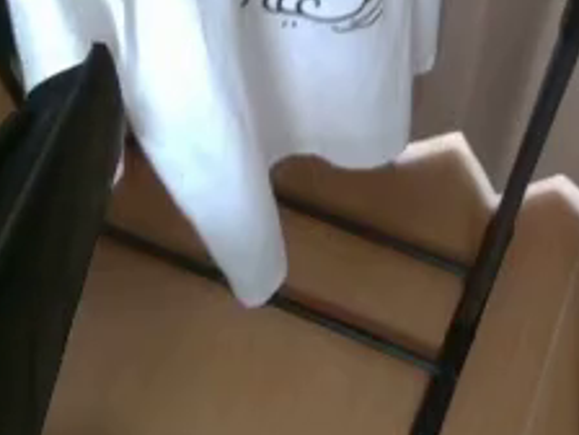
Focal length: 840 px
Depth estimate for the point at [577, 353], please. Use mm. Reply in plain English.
The depth of the point at [577, 353] is 1278 millimetres.
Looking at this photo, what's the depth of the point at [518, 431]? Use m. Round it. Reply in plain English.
The distance from the camera to the point at [518, 431] is 1.22 metres.
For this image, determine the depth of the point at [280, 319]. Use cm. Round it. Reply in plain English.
Seen from the camera, the point at [280, 319] lies at a depth of 132 centimetres.
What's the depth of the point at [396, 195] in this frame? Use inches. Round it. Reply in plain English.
The point at [396, 195] lies at roughly 56 inches from the camera.
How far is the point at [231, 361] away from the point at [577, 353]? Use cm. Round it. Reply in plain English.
The estimated distance from the point at [577, 353] to the point at [231, 361] is 53 centimetres.
